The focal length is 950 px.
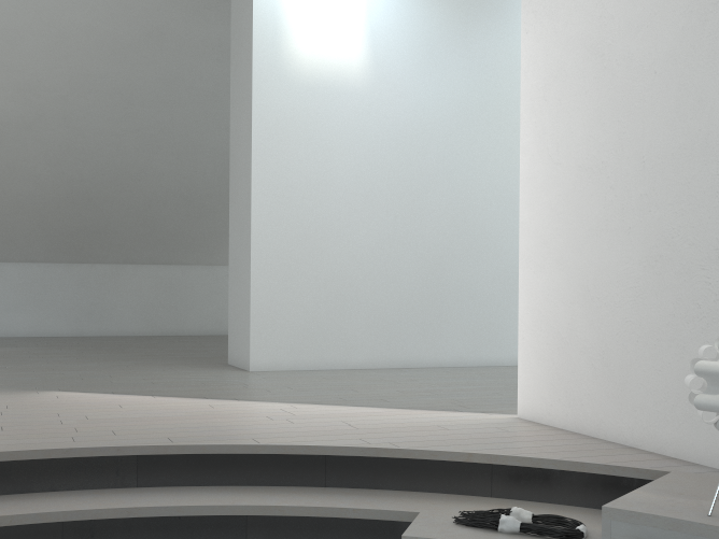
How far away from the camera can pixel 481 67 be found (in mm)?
8044

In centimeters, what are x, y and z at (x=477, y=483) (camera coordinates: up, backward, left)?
(-86, -383, -47)

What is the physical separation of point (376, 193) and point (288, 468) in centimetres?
402

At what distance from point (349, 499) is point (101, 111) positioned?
7.10 meters

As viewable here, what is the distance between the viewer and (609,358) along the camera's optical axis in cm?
420

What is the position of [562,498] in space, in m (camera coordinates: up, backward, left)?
(-0.89, -3.71, -0.78)

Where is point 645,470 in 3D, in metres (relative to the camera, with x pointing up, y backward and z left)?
(-0.74, -3.56, -1.05)

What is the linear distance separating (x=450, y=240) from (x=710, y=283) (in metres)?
4.33

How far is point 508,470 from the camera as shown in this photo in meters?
3.79

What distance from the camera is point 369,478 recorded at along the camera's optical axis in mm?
3929

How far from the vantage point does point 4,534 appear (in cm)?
337

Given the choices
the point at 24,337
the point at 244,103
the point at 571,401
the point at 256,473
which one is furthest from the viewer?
the point at 24,337

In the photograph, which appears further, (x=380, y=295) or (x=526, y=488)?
(x=380, y=295)

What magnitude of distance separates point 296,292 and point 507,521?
433cm

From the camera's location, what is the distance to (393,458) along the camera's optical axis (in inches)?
154

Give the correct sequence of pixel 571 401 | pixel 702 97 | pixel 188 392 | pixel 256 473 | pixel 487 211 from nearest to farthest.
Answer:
pixel 702 97
pixel 256 473
pixel 571 401
pixel 188 392
pixel 487 211

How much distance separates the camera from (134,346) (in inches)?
390

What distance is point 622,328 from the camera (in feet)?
13.5

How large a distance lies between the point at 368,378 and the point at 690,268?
11.3 ft

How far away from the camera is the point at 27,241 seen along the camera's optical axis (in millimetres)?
11187

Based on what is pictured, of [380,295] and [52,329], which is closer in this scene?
[380,295]

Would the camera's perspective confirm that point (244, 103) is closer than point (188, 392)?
No

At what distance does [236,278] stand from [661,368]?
174 inches
